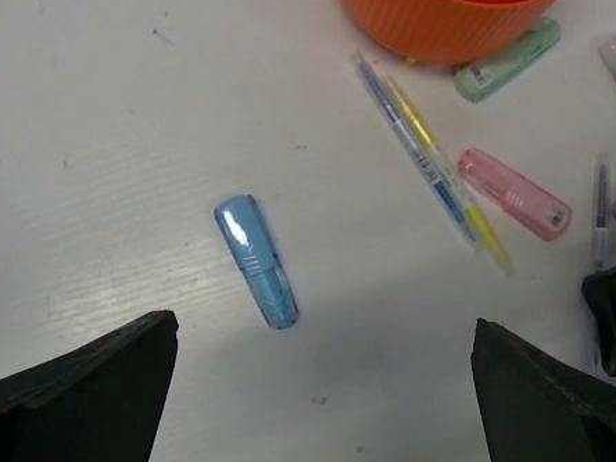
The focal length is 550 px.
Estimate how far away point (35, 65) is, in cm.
32.8
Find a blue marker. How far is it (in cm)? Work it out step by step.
Position in the image: (415, 150)
Edges: (354, 55), (476, 243)
Size in pixels = √((476 - 354)² + (243 - 55)²) = 224 px
Real size ≈ 14.7 cm
Depth = focal length · real size / size in pixels = 550 · 14.7 / 224 = 36.1 cm
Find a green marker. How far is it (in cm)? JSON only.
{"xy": [479, 78], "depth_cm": 35.6}
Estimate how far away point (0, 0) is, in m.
0.33
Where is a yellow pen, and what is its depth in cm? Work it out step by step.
Position in the image: (479, 224)
Edges: (390, 78), (510, 273)
Size in pixels = √((510 - 390)² + (273 - 78)²) = 229 px
Real size ≈ 15.1 cm
Depth = focal length · real size / size in pixels = 550 · 15.1 / 229 = 36.3 cm
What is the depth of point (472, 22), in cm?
28.8
